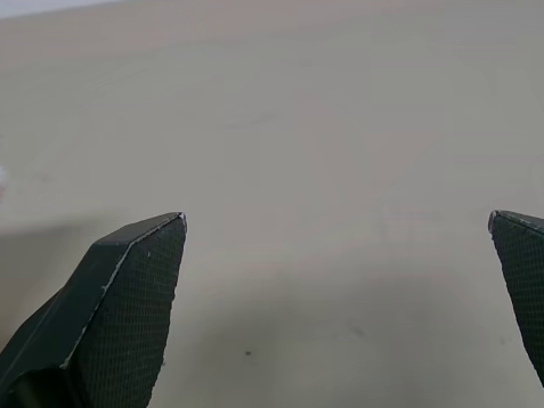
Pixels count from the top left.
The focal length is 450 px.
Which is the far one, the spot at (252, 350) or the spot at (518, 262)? the spot at (252, 350)
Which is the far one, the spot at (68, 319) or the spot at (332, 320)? the spot at (332, 320)
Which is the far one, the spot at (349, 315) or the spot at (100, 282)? the spot at (349, 315)
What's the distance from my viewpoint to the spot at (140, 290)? roughly 0.079 m
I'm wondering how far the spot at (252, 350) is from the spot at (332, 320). roughly 0.032 m
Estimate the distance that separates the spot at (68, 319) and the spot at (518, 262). roughly 0.082 m
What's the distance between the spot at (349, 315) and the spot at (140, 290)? roughly 0.108 m
